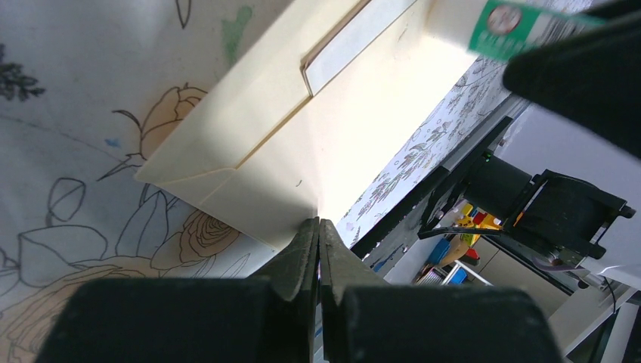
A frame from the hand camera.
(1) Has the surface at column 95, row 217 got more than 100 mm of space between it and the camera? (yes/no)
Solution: No
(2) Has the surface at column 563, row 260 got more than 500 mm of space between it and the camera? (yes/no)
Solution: No
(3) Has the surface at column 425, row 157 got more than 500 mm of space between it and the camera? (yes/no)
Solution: No
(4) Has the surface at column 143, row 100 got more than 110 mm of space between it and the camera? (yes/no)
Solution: No
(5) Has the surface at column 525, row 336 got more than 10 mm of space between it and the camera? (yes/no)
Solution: Yes
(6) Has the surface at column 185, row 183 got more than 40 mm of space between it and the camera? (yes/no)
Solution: Yes
